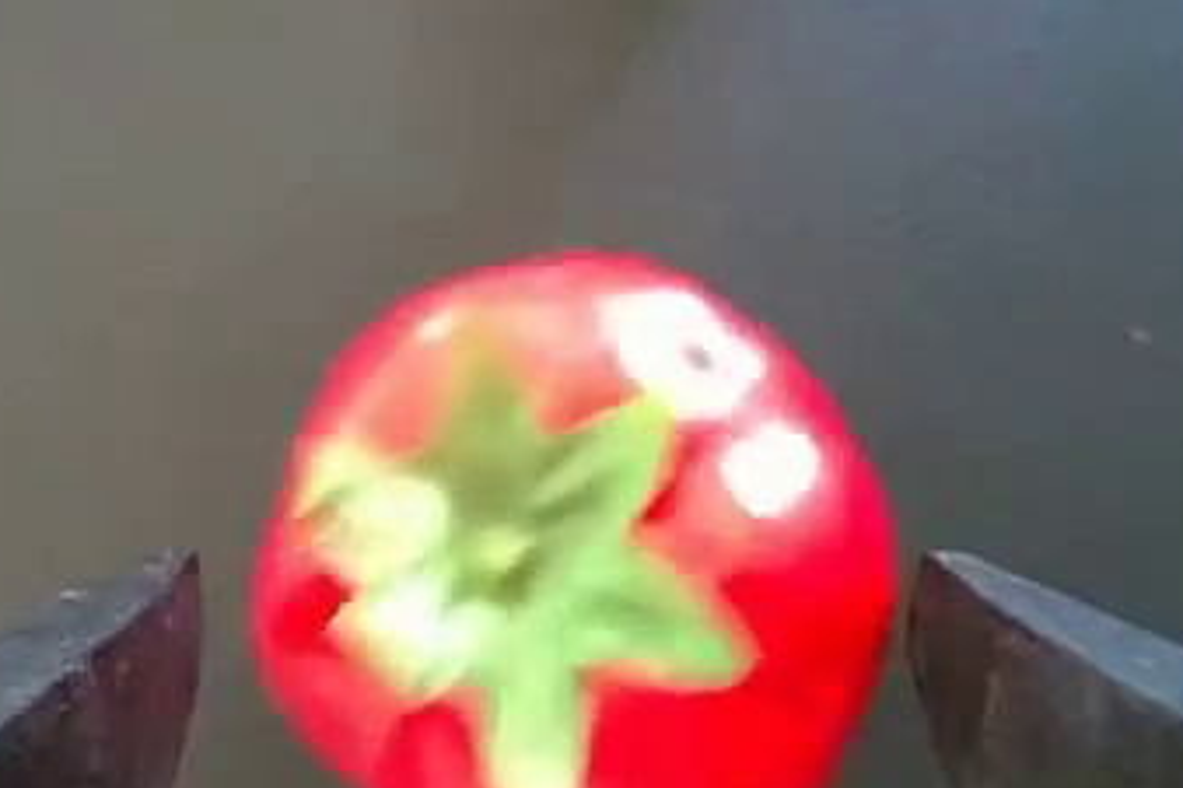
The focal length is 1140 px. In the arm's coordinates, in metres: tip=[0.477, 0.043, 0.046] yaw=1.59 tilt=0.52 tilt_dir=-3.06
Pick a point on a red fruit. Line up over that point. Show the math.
Red fruit: pixel (579, 562)
Going straight down, the gripper lands at: (566, 602)
Offset right in the image: about 0.001 m
Offset up in the image: about 0.004 m
Image right, in the arm's axes = (cos(yaw), sin(yaw)) = (cos(1.59), sin(1.59)) = (-0.019, 1.000)
Image up, in the arm's axes = (-sin(yaw), cos(yaw)) = (-1.000, -0.019)
Move = offset right * image right + offset up * image up = 0.001 * (-0.019, 1.000) + 0.004 * (-1.000, -0.019) = (-0.004, 0.001) m
Target = tip + move = (0.477, 0.043) + (-0.004, 0.001) = (0.473, 0.044) m
Distance to move = sqrt((-0.004)^2 + 0.001^2) = 0.004 m
Lined up already (within 0.02 m)? 0.004 < 0.02, so yes
